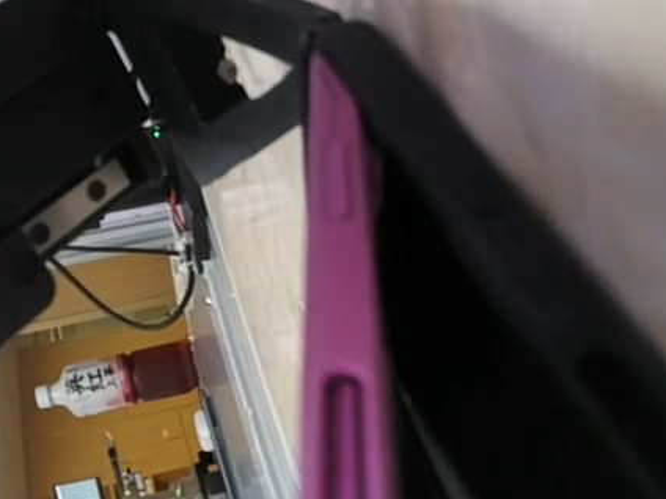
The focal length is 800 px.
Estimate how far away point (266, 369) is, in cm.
39.2
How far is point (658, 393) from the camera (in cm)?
7.1
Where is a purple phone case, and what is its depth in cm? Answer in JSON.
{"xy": [347, 457], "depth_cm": 6.2}
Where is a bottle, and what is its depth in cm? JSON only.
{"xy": [93, 386], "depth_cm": 104.1}
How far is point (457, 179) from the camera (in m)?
0.097
